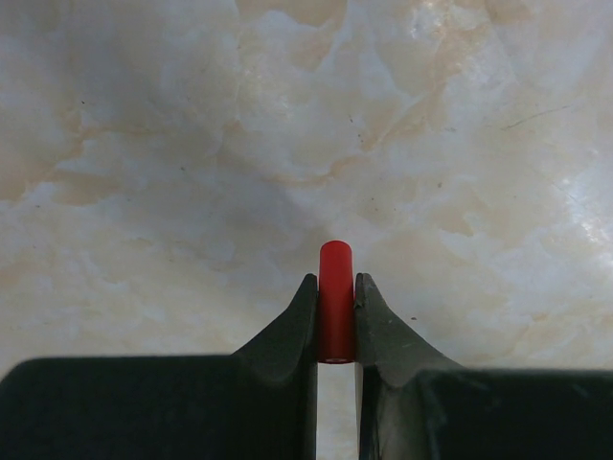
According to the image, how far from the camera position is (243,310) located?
0.657ft

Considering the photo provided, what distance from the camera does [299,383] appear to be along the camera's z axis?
73 millimetres

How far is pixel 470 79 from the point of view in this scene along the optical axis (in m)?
0.123

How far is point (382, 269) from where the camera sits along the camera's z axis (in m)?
0.176

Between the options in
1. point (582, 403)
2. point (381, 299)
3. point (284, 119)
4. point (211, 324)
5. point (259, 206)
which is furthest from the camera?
point (211, 324)

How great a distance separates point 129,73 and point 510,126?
0.405 feet

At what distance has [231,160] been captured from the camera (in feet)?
0.492

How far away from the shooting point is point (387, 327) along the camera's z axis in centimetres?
9.4

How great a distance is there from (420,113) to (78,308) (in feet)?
0.601

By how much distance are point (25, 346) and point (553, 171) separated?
0.270 m

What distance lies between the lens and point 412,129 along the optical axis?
0.444 feet

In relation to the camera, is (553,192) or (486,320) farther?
(486,320)

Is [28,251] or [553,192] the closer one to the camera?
[553,192]

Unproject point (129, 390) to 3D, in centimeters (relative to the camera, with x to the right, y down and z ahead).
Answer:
(-1.4, 1.3, 3.5)

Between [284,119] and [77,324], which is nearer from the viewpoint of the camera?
[284,119]

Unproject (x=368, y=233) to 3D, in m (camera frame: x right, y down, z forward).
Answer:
(0.025, 0.001, 0.165)

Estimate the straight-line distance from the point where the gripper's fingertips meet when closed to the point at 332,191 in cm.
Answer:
3.4

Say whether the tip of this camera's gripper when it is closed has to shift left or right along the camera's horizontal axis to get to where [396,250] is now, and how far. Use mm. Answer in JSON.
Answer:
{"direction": "right", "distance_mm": 25}

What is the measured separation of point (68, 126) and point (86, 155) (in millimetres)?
11

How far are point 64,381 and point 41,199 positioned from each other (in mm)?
159

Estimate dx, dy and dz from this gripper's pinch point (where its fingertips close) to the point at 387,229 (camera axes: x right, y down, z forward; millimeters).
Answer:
(20, -20, 14)

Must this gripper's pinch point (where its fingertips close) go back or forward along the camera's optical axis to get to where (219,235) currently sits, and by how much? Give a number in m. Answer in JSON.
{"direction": "forward", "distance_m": 0.024}

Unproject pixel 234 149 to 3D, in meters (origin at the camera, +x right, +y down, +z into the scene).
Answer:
(-0.025, -0.028, 0.147)

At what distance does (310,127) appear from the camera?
13.9 cm

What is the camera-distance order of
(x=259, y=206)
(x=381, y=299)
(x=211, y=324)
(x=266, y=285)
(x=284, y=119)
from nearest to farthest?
1. (x=381, y=299)
2. (x=284, y=119)
3. (x=259, y=206)
4. (x=266, y=285)
5. (x=211, y=324)

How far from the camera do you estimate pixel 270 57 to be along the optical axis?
0.414ft

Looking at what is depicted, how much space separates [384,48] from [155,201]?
10.1 cm
